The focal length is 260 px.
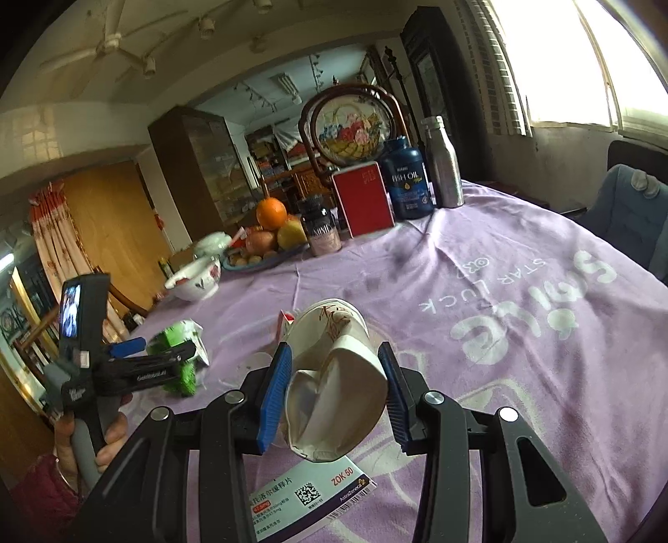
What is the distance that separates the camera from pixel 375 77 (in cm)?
277.8

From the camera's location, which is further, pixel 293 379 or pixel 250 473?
pixel 250 473

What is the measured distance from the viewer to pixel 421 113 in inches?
70.55

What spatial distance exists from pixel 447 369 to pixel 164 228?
2841 mm

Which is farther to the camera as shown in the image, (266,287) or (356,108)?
(356,108)

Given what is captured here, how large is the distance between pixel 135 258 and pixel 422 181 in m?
2.35

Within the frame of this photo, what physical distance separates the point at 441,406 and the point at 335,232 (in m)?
0.45

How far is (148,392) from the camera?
27.8 centimetres

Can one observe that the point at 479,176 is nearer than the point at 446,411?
No

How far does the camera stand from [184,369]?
0.25 meters

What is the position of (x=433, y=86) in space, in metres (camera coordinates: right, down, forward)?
(0.723, -1.465, 1.375)

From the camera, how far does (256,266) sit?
0.54m

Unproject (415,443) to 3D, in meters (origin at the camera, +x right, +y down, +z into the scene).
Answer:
(0.023, 0.045, 0.061)

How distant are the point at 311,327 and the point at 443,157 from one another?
1.757 ft

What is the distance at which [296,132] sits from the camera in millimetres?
4486

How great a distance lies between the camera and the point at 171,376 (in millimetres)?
193

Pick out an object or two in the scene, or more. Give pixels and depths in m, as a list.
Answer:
- crushed white paper cup (336,384): 0.095 m

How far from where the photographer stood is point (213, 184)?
2248 millimetres
